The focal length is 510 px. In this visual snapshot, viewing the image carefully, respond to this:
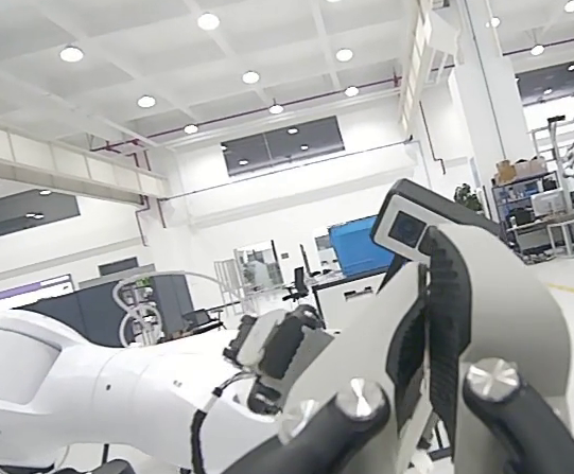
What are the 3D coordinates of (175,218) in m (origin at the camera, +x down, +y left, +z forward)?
(-0.281, 1.489, 7.443)

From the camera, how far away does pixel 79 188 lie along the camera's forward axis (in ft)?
24.330

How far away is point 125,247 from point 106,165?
1174 mm

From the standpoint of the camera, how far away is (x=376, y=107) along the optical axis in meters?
7.101

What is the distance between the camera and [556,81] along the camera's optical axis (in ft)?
21.087

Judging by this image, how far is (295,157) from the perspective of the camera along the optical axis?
23.602ft

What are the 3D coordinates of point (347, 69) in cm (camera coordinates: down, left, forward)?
(-237.5, -86.0, 709.5)

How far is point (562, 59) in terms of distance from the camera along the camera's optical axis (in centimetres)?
644.4

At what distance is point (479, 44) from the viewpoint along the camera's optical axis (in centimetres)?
521.0

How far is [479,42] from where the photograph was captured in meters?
5.210

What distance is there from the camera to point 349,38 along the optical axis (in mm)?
6414

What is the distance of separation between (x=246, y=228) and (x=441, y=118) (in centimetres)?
312.4

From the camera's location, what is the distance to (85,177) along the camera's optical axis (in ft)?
24.354

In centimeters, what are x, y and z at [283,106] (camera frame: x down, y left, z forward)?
(-186.2, 0.9, 729.3)
